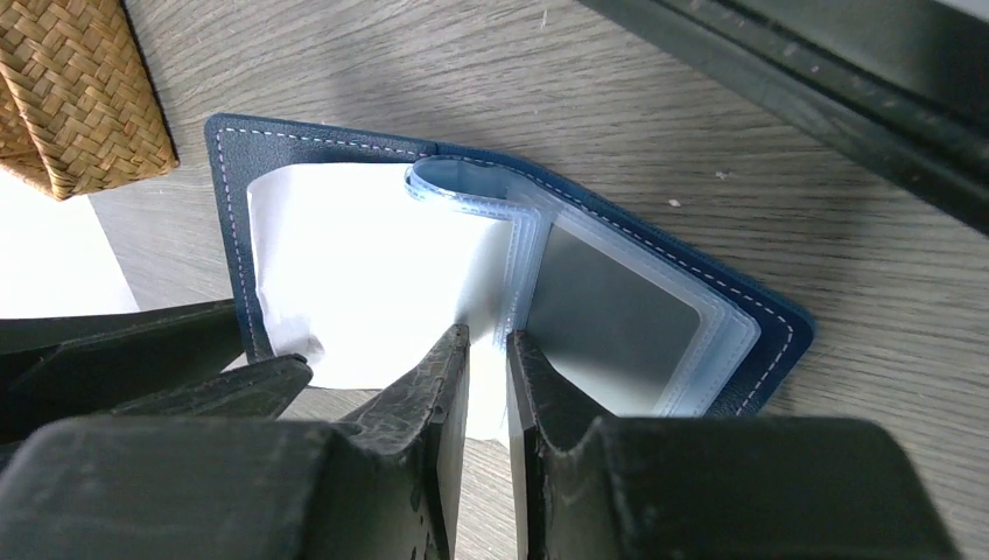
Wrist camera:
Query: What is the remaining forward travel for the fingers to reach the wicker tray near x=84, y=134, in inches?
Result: 5.8 in
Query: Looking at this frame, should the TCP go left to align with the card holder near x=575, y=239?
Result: No
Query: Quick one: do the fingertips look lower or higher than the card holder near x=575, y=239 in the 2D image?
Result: Lower
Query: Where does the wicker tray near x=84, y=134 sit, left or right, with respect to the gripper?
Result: Left
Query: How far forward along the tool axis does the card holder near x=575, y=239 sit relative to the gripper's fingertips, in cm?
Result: 0.6 cm
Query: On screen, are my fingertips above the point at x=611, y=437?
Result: Yes
